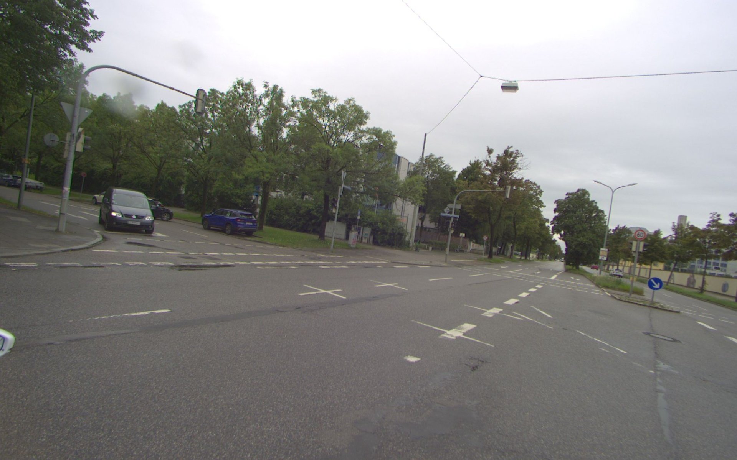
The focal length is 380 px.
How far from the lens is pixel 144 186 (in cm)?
5214

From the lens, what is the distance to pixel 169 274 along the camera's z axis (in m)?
8.38

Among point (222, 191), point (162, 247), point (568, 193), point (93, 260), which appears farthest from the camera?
point (568, 193)

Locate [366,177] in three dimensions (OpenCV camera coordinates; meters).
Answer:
(-0.25, -4.40, 27.37)

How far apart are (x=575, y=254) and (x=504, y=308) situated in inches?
1856

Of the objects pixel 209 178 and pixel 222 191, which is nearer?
pixel 209 178

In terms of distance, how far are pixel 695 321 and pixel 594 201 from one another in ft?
143

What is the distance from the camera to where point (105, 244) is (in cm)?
1179

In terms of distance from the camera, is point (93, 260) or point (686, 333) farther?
point (686, 333)

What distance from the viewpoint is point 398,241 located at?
122 feet

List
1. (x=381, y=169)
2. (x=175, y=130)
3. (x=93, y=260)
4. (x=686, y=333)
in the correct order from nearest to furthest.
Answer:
(x=93, y=260)
(x=686, y=333)
(x=381, y=169)
(x=175, y=130)

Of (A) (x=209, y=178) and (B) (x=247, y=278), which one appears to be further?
(A) (x=209, y=178)

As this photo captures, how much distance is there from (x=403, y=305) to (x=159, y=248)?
9.11 m

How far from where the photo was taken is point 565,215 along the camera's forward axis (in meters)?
52.6

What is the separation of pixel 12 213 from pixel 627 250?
8993cm

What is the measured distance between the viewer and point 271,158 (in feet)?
91.3

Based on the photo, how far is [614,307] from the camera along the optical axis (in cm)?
1455

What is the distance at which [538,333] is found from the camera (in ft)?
24.6

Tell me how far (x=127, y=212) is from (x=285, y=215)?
2517 centimetres

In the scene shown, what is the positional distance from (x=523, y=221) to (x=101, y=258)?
6683cm

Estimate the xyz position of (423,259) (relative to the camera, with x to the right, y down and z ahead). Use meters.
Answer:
(4.19, 1.43, 29.52)

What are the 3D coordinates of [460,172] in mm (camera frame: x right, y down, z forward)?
(15282, -11024, 63828)

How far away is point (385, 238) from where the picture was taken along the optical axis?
36.8m
